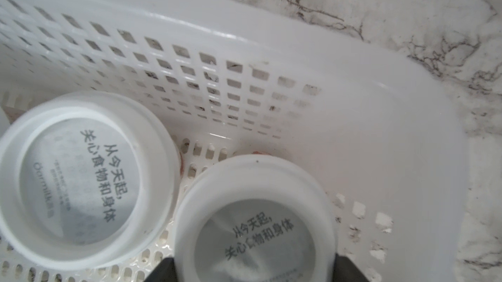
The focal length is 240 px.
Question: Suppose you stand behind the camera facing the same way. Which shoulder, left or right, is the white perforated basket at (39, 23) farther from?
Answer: right

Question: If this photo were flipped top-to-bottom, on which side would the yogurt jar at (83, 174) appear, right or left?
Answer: left

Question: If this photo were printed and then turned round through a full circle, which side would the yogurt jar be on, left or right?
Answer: left

